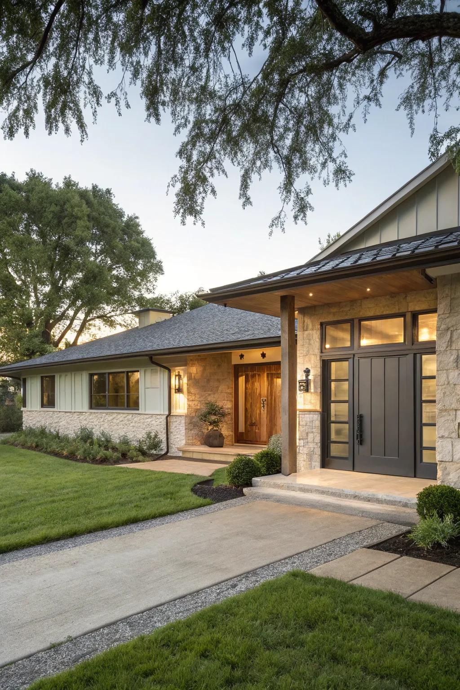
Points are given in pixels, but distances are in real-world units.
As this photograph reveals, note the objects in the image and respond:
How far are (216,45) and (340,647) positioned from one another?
610cm

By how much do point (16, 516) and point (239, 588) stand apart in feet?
13.4

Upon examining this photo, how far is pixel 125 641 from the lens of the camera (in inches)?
130

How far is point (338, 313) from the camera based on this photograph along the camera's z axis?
846 centimetres

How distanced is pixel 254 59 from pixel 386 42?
1.69 metres

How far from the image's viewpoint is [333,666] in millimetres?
2861

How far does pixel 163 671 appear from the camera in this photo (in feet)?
9.31

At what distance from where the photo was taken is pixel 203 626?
337 centimetres

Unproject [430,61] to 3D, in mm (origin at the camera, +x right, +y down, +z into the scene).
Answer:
(2218, -3132, 5508)

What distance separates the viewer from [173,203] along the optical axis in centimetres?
634

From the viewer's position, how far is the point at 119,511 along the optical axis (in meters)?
7.04

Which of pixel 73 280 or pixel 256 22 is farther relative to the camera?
pixel 73 280

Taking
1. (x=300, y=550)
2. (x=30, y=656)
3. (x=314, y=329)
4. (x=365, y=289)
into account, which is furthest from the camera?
(x=314, y=329)

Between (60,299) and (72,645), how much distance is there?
86.0 feet

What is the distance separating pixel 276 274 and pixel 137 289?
947 inches

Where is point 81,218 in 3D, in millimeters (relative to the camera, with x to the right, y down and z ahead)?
(-8276, -7049, 27766)

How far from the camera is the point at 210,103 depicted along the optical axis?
6141 millimetres

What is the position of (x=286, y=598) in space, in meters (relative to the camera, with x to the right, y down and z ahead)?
(0.43, 1.92, 3.78)

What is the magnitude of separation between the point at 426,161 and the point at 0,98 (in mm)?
4954

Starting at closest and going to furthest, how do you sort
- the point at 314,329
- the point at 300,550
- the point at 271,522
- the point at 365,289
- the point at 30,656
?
the point at 30,656 → the point at 300,550 → the point at 271,522 → the point at 365,289 → the point at 314,329

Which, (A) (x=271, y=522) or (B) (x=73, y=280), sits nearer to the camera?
(A) (x=271, y=522)

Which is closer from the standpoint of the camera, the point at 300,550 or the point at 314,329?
the point at 300,550

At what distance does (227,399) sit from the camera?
13.0 metres
